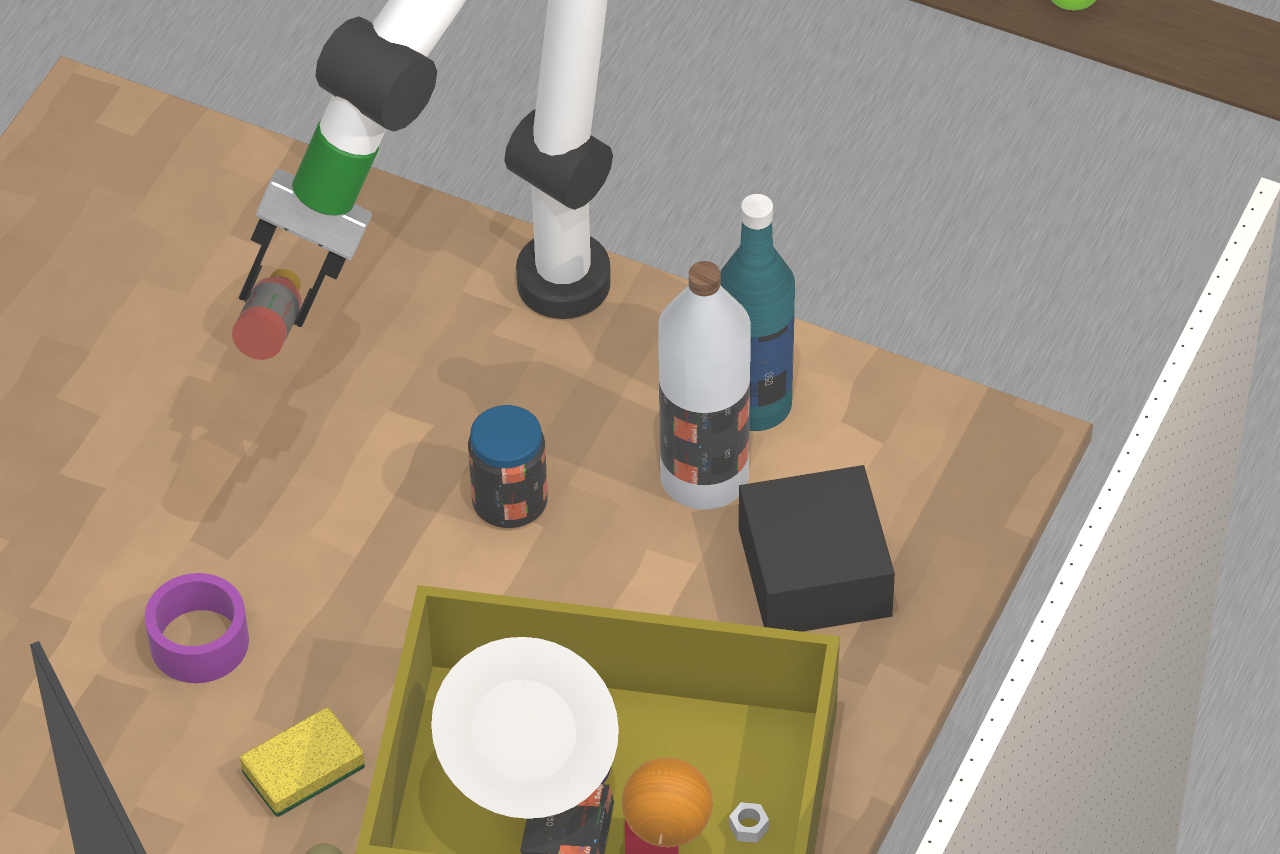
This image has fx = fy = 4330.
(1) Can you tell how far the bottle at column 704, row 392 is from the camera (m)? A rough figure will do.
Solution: It's about 4.1 meters away.
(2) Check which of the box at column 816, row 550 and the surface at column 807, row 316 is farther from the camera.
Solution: It's the surface at column 807, row 316.
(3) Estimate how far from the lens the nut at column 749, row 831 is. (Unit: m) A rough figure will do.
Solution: Maybe 4.0 meters.
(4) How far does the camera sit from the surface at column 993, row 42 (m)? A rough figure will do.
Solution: It's 5.8 meters away.
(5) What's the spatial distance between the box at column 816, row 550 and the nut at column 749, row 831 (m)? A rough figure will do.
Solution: approx 0.3 meters
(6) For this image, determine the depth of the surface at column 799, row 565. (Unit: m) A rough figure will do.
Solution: It's roughly 4.1 meters from the lens.
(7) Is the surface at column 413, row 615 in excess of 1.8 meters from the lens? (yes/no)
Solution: Yes
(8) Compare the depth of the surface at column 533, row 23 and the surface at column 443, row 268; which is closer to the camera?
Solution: The surface at column 443, row 268 is closest.
